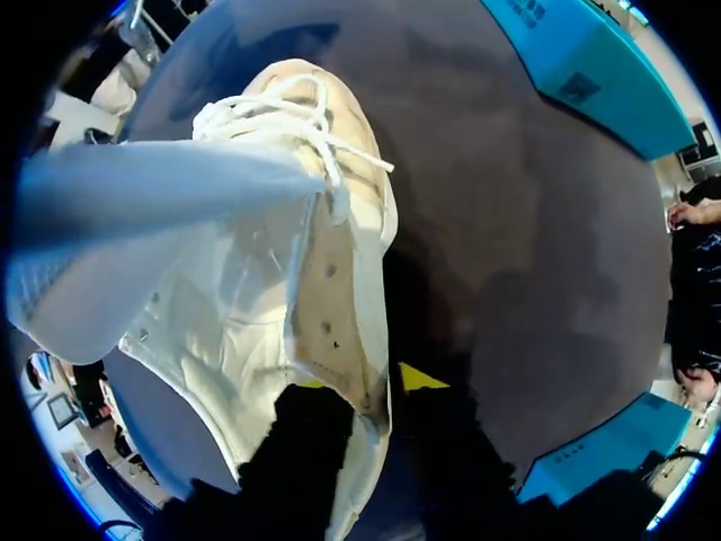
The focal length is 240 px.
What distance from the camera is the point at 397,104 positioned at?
0.517 ft

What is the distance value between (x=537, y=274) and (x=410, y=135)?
148 mm

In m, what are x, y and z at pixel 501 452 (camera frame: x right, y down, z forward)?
(0.124, 0.174, 0.162)

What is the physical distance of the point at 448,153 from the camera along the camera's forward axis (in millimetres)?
158

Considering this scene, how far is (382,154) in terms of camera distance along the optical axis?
0.16 metres

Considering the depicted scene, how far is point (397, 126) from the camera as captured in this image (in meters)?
0.16

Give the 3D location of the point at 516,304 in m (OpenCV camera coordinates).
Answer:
(0.108, 0.021, 0.160)

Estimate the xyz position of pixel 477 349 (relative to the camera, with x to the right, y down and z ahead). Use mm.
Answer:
(75, 55, 160)

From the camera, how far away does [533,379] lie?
0.16m

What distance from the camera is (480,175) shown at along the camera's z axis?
0.518 feet

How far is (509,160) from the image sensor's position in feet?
0.52

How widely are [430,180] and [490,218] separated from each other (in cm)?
5.2

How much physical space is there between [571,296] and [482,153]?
0.15m

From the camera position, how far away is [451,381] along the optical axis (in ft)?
0.53

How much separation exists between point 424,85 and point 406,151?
0.08 m

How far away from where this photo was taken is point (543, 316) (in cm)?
15.9

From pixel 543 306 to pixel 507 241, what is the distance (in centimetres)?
6.3

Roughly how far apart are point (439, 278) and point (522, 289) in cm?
7.0
